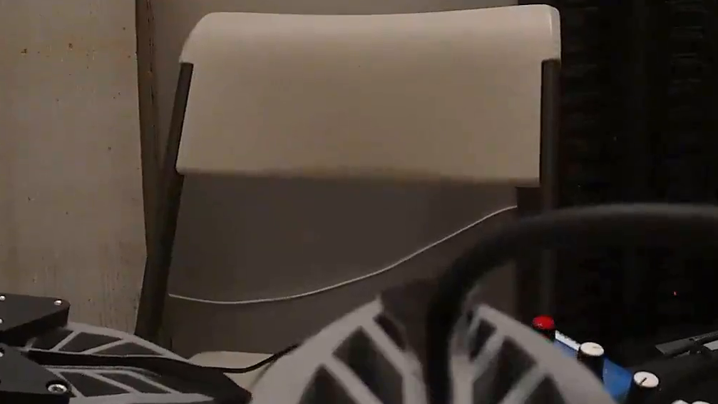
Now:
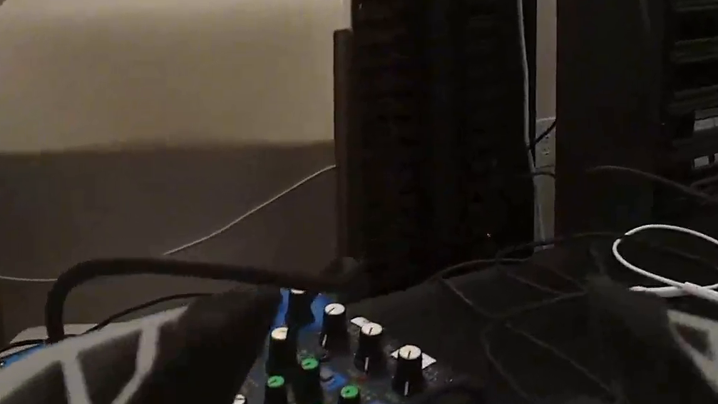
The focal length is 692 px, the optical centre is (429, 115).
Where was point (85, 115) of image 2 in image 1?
[277, 137]
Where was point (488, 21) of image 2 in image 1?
[689, 60]
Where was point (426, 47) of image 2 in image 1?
[622, 85]
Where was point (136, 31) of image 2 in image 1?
[334, 53]
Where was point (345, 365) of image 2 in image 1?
out of view
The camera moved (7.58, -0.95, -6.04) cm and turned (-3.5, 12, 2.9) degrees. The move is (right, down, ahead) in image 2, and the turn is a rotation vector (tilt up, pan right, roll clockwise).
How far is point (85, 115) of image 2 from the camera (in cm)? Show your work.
Match in image 1: (277, 137)
Lens distortion: too large to triangulate
Estimated depth: about 85.4 cm
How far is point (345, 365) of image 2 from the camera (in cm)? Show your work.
Match in image 1: out of view, so can't triangulate
Estimated depth: about 30.8 cm
